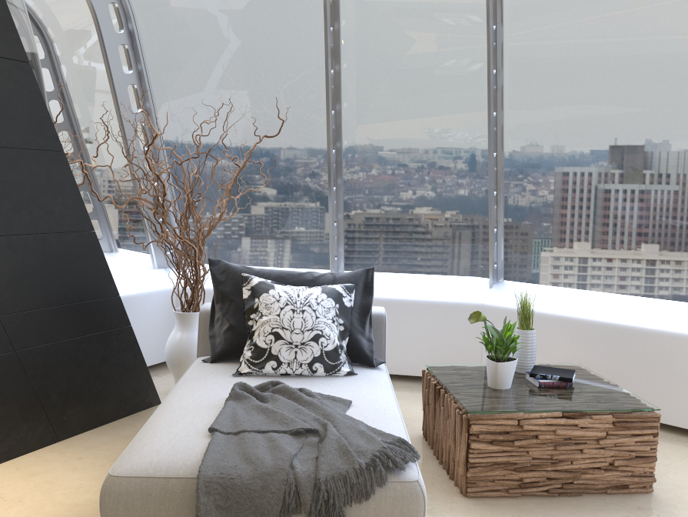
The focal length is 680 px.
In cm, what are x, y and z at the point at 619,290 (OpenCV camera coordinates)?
(195, 23, 485)

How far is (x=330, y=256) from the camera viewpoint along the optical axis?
5.33 metres

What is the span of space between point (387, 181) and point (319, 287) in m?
1.75

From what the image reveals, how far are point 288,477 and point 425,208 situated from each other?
10.8 feet

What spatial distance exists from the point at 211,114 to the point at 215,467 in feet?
11.6

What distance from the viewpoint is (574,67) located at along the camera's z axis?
178 inches

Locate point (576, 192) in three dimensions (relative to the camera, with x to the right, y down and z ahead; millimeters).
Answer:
(1639, -465, 4805)

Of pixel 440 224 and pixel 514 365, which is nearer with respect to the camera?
pixel 514 365

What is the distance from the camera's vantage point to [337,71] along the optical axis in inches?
198

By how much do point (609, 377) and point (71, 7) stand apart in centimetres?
442

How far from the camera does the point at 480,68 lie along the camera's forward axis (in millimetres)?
4889

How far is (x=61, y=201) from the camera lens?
145 inches

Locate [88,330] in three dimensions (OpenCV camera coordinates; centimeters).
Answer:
(-146, 41, 391)

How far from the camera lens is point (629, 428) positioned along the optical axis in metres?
3.28

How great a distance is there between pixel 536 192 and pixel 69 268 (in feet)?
10.6

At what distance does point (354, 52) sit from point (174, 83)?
57.0 inches

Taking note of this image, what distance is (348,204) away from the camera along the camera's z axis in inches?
214

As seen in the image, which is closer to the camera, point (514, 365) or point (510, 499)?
point (510, 499)

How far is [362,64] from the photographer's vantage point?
5012mm

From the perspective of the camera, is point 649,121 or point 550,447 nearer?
point 550,447

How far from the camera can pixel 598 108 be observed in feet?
14.8

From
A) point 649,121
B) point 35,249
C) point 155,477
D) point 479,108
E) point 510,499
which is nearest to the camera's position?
point 155,477

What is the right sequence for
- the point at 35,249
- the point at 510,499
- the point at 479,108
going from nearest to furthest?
the point at 510,499, the point at 35,249, the point at 479,108
